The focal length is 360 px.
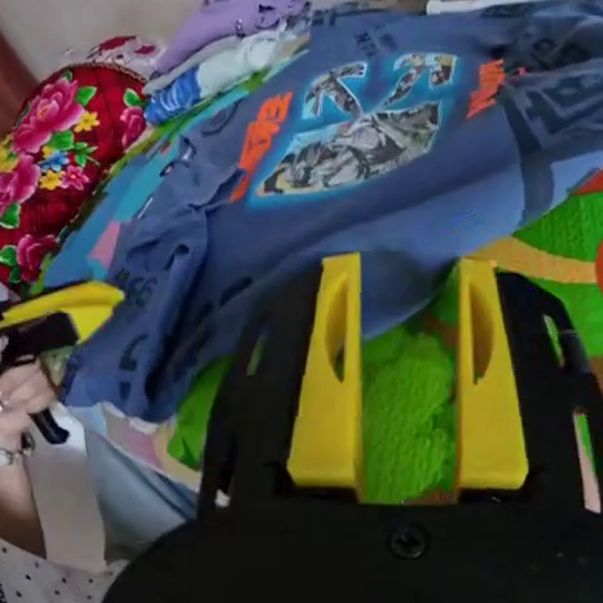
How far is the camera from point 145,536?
1.691 feet

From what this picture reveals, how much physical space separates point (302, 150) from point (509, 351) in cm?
38.8

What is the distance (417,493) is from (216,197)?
1.298ft

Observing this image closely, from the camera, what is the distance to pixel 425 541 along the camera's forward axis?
0.047 m

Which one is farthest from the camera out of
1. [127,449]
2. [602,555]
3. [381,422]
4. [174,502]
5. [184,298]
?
[174,502]

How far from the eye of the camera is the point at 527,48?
0.889ft

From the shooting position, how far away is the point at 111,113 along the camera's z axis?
37.86 inches

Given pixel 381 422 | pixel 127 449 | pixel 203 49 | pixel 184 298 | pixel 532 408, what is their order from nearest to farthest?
pixel 532 408 < pixel 381 422 < pixel 184 298 < pixel 127 449 < pixel 203 49

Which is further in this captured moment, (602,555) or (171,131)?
(171,131)

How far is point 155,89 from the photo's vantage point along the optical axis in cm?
87.9

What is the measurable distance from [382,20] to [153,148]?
24.95 inches

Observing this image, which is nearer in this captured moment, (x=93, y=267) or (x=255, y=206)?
(x=255, y=206)

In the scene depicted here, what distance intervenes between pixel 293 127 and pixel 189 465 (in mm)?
403

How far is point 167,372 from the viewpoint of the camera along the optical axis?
32.9 cm

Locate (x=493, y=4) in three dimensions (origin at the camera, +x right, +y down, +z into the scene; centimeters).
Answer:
(27.8, -48.0, 40.1)

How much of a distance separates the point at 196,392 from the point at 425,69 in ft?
1.417

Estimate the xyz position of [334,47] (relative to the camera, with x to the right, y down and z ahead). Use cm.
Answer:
(3.1, -40.3, 49.6)

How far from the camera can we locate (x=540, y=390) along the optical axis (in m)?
0.064

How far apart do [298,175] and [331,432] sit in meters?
0.346

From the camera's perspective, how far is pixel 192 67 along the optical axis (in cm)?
79.7

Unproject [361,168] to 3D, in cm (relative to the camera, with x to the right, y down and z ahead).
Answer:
(5.3, -12.3, 32.2)

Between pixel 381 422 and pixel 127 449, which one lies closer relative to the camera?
pixel 381 422

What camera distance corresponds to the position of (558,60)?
224 millimetres
